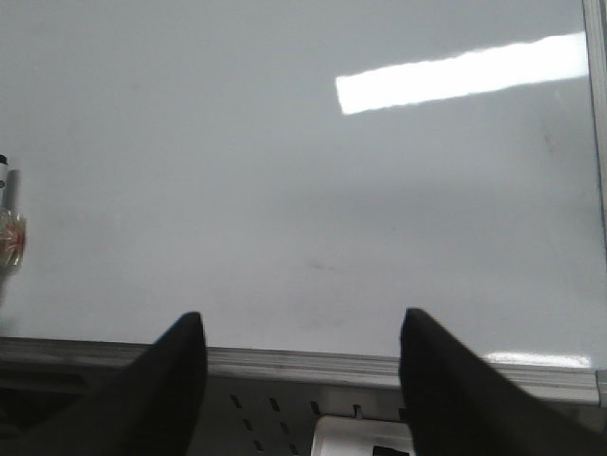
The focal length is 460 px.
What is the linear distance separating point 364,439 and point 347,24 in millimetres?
350

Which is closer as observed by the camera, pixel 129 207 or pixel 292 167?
pixel 292 167

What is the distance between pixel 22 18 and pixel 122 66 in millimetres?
122

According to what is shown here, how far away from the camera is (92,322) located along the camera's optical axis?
36.2 cm

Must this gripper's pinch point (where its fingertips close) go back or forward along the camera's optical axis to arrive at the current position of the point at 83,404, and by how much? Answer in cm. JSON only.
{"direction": "back", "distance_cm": 4.2}

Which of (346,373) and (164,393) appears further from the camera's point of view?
(346,373)

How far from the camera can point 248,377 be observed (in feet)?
1.05

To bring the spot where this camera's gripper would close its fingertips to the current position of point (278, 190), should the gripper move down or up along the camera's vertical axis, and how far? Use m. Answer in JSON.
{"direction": "up", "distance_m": 0.052}

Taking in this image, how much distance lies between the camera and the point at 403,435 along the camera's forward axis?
41.7 centimetres

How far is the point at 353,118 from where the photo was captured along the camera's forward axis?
0.33 m

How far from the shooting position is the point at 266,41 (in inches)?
13.85

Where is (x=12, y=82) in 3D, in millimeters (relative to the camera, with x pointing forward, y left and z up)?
(415, 261, 120)

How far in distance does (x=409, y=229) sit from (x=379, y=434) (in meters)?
0.22

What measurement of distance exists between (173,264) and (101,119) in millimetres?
139

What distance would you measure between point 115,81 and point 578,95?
13.41 inches

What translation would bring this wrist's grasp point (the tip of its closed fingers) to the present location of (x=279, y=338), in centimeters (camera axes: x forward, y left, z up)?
(20.3, 2.0, -5.1)

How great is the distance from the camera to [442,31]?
31.6cm

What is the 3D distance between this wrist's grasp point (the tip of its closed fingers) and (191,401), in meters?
0.03

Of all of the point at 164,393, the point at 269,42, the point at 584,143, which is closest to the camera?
the point at 164,393

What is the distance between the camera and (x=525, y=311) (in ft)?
0.92

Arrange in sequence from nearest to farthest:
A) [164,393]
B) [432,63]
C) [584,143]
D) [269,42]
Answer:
[164,393] → [584,143] → [432,63] → [269,42]

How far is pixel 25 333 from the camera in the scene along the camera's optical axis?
0.38 m

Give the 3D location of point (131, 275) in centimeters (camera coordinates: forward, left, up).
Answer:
(35.9, 13.5, -4.4)

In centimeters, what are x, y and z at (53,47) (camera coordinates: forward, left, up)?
(40.6, 22.0, 14.7)

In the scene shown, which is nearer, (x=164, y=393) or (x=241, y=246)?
(x=164, y=393)

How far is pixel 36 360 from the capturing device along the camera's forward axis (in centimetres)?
36.5

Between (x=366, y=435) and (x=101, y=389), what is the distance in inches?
15.38
